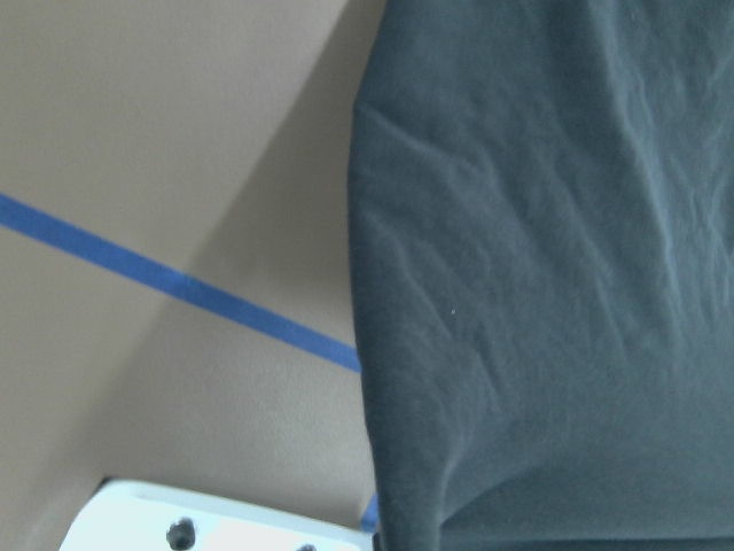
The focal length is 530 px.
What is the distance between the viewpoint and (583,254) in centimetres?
24.7

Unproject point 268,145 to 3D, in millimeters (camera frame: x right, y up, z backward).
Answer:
(-38, 51, -204)

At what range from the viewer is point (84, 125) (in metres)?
0.18

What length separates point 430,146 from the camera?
0.702ft

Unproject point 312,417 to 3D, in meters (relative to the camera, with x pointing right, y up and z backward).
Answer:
(-0.025, -0.063, -0.243)

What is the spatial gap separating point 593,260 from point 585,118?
0.06 meters

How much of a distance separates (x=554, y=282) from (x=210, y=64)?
0.17 meters

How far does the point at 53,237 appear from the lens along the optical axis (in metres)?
0.18

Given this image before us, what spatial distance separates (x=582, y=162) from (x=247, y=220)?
15.1 cm

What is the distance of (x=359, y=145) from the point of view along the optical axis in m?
0.21

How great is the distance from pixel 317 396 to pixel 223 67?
14.1cm

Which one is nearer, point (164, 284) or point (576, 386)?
point (164, 284)

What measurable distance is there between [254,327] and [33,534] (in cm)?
11.6

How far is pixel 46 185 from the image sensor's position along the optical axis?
18.0cm

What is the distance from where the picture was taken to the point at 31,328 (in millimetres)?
189

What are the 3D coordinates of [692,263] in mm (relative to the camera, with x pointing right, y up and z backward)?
(175, 8, -287)

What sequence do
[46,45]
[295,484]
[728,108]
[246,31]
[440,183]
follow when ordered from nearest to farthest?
[46,45] → [246,31] → [440,183] → [295,484] → [728,108]

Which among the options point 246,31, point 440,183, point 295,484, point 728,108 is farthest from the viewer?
point 728,108

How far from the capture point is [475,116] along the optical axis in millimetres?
220

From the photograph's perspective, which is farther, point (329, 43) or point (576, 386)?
point (576, 386)

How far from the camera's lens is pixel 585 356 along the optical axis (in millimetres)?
252

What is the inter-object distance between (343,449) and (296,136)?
145 millimetres

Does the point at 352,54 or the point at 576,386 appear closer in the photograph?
the point at 352,54
